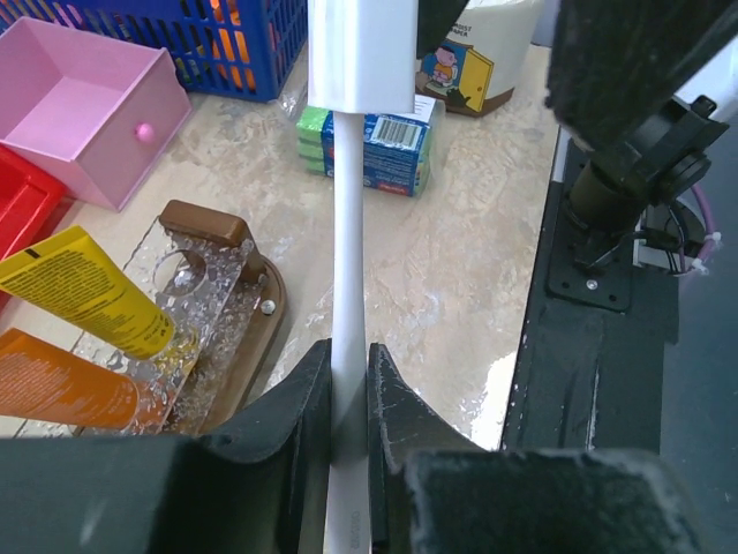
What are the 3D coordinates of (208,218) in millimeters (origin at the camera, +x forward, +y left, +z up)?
(305, 115, 42)

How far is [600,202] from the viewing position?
0.384 metres

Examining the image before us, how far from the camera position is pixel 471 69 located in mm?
442

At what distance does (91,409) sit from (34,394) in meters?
0.037

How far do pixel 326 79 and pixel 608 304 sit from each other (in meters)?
0.370

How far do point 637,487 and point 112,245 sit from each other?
0.472 m

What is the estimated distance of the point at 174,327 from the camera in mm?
282

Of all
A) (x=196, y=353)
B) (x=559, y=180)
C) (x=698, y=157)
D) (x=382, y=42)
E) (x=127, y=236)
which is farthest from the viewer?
(x=559, y=180)

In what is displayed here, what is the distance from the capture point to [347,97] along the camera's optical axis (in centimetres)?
8.2

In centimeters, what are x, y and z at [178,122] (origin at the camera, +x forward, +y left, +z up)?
(48.1, 21.4, 17.0)

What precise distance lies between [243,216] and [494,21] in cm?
29.3

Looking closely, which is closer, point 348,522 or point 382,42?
point 382,42

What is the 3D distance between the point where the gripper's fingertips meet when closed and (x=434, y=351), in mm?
235

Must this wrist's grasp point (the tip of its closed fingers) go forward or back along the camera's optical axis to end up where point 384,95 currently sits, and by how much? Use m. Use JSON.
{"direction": "back", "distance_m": 0.066}

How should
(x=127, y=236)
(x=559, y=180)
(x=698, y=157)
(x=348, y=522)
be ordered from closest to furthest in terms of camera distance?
(x=348, y=522) < (x=698, y=157) < (x=127, y=236) < (x=559, y=180)

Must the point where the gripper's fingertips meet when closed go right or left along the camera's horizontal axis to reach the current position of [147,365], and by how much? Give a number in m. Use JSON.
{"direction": "left", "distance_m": 0.131}

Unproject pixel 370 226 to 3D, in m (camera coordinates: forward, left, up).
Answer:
(0.429, 0.005, 0.051)

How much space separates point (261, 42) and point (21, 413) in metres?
0.367

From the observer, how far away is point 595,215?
39.5cm

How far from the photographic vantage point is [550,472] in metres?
0.032

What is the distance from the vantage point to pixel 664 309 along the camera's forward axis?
0.385 m

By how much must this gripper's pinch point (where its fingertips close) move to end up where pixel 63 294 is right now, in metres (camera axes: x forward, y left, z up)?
(0.070, 0.145, 0.017)

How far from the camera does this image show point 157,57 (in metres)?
0.425

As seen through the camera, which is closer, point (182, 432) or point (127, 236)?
point (182, 432)

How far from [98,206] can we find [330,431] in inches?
16.78

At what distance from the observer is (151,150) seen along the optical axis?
0.455 metres

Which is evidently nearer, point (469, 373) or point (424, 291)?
point (469, 373)
